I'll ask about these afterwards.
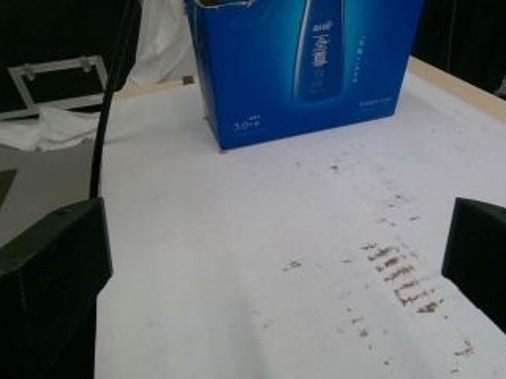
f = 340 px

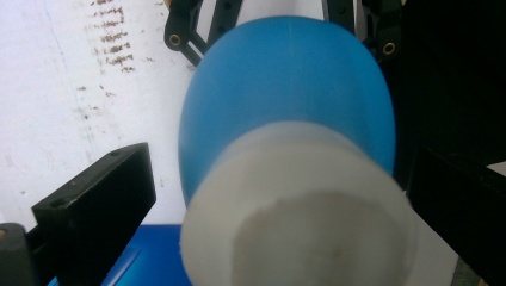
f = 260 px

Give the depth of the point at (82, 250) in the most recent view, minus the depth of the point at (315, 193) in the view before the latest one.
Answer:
-299 millimeters
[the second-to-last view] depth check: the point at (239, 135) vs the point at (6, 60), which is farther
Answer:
The point at (6, 60)
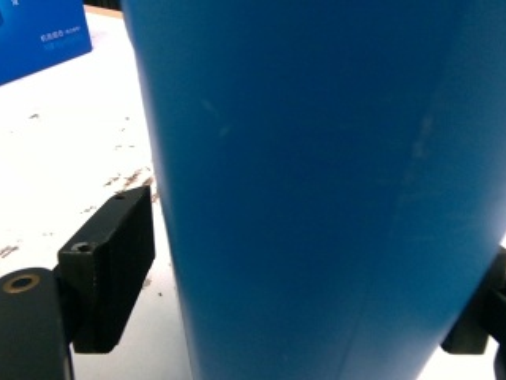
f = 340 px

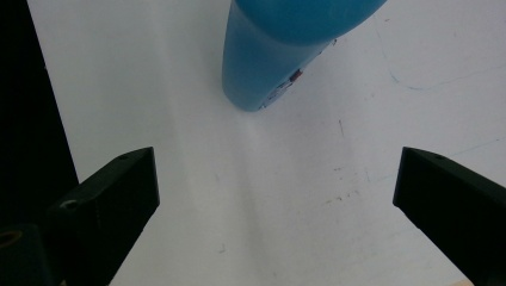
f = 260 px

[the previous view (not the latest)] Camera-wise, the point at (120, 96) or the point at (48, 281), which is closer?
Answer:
The point at (48, 281)
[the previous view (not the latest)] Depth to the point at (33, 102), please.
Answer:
282 millimeters
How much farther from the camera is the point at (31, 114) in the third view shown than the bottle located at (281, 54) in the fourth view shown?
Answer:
170 millimeters
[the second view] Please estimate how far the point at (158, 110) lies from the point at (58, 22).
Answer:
129 millimeters
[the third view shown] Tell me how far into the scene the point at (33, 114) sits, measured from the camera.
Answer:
267 millimeters
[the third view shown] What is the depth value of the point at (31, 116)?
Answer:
264 millimeters
